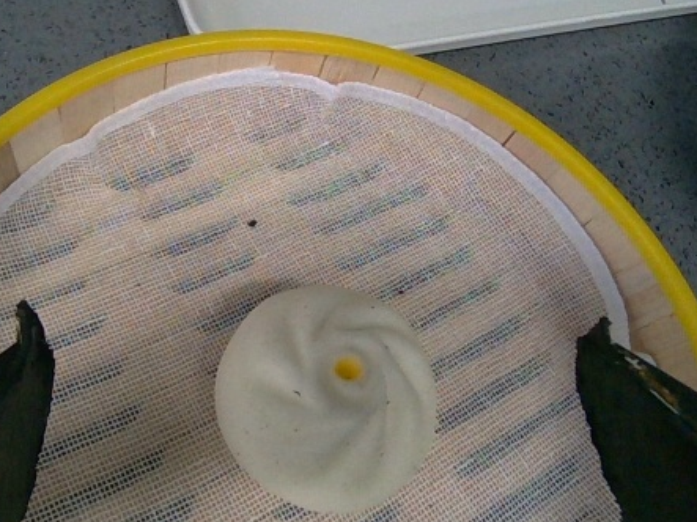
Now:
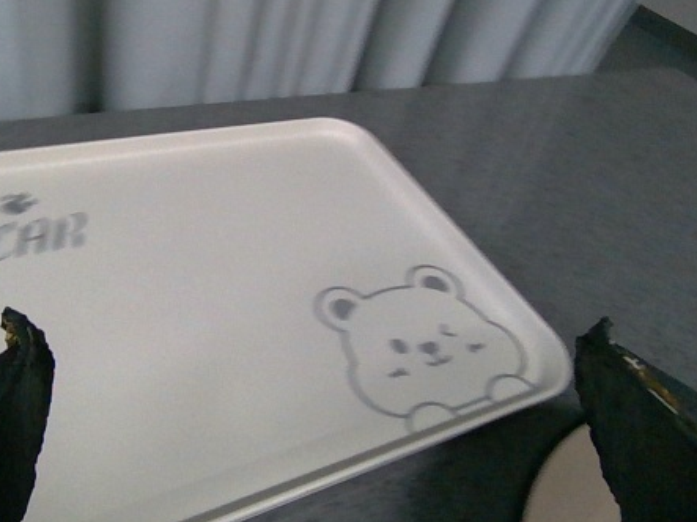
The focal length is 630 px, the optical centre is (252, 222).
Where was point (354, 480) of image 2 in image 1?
[617, 31]
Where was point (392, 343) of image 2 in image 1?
out of view
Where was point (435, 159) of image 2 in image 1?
out of view
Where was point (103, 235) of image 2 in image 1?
out of view
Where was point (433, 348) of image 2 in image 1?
out of view
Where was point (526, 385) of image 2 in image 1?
out of view
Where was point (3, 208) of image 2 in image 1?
out of view
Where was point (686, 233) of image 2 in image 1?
out of view
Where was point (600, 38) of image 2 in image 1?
out of view
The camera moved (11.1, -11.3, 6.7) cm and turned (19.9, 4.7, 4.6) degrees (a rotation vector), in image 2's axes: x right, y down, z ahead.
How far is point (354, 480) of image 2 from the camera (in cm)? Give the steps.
Match in image 1: (617, 31)
Lens distortion: small
With the camera's turn undone = (617, 31) rotated by (-19.9, -4.7, -4.6) degrees = (529, 234)
Disparity in y = 234 - 480 = -246 px
Pixels from centre = 234 - 222 = 12 px
Depth = (focal length × move down - pixels from centre × move ahead) / disparity = (630 × (-11.3) - 12 × 6.7) / (-246) = (-7119 - 80.4) / (-246) = -7199.4 / (-246) = 29.3 cm
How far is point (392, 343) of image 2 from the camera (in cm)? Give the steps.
Match in image 1: out of view, so can't triangulate
Estimated depth ≈ 35.7 cm
